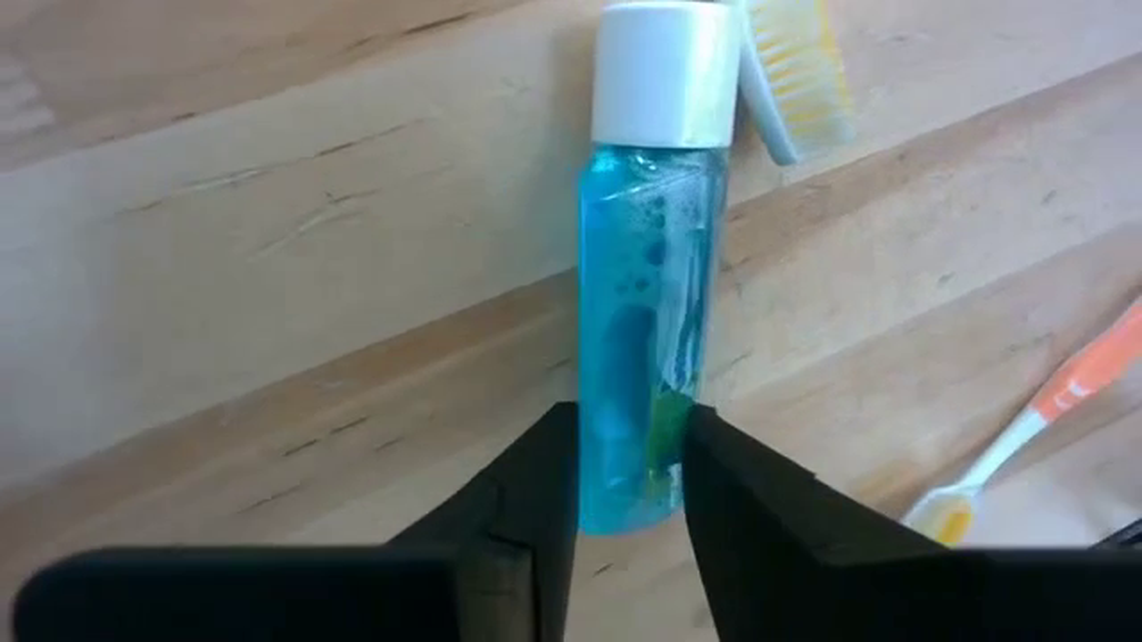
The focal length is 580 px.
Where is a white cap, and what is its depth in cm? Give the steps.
Position in the image: (668, 54)
Edges: (595, 70), (735, 77)
Size in the image = sqrt((735 - 595)^2 + (77 - 70)^2) = 140 px
True size: about 2.1 cm
Distance = focal length * true size / size in the image = 580 * 2.1 / 140 = 8.7 cm
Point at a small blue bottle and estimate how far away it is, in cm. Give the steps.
Position in the image: (652, 188)
Edges: (580, 262), (712, 274)
Size in the image = sqrt((712 - 580)^2 + (274 - 262)^2) = 133 px
True size: about 2.1 cm
Distance = focal length * true size / size in the image = 580 * 2.1 / 133 = 9.2 cm
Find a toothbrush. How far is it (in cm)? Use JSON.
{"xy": [946, 509], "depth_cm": 16.6}
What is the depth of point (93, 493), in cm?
10.2
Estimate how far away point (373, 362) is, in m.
0.108
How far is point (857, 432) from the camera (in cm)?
15.7
